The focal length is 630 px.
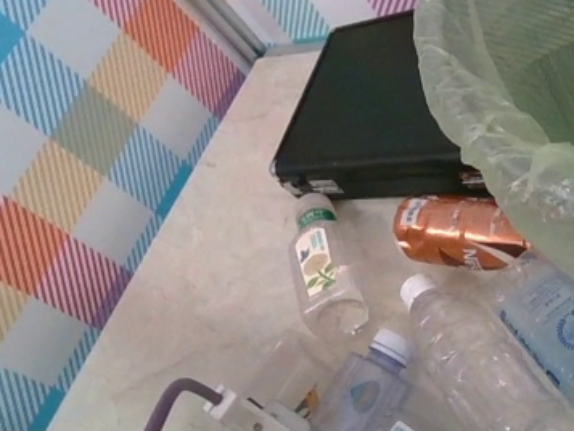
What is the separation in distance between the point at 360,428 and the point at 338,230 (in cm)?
18.8

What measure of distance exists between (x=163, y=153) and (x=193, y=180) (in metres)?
0.083

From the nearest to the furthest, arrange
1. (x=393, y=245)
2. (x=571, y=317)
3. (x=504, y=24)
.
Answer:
1. (x=504, y=24)
2. (x=571, y=317)
3. (x=393, y=245)

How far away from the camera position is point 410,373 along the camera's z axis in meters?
0.496

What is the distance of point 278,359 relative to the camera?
1.684 ft

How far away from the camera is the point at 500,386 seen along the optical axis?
39.4cm

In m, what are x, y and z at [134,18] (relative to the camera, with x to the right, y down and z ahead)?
(-0.200, -0.261, 0.870)

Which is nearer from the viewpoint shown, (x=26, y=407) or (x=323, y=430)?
(x=323, y=430)

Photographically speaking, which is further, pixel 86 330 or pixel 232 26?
pixel 232 26

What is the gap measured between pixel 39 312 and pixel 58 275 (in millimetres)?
50

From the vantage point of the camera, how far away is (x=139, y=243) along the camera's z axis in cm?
89.8

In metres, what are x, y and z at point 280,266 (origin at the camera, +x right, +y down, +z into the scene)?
(-0.005, 0.053, 0.665)

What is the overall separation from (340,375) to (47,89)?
53.3cm

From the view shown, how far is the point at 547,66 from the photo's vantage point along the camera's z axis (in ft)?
1.046

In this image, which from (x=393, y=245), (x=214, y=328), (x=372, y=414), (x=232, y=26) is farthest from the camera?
(x=232, y=26)

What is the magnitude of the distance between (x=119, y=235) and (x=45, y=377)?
0.200 m

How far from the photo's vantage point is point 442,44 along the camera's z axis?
236 millimetres

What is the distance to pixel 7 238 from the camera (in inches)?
30.70

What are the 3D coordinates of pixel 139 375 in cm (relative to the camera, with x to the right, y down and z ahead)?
(-16.1, 17.6, 71.3)

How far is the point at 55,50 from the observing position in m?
0.803

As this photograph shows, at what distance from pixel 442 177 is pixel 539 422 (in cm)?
22.8

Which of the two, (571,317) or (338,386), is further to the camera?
(338,386)

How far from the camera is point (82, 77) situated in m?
0.829
